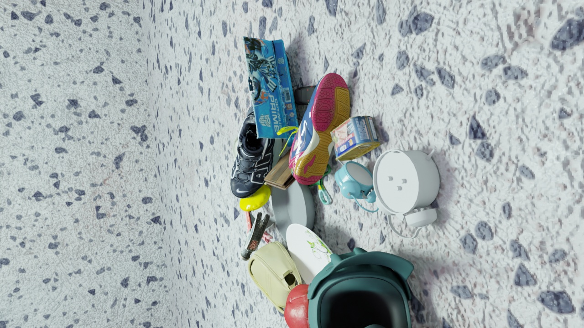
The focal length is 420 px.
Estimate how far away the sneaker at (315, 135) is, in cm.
87.2
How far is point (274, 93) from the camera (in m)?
0.937
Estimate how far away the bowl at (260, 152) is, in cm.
113.8
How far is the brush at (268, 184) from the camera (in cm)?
116.2
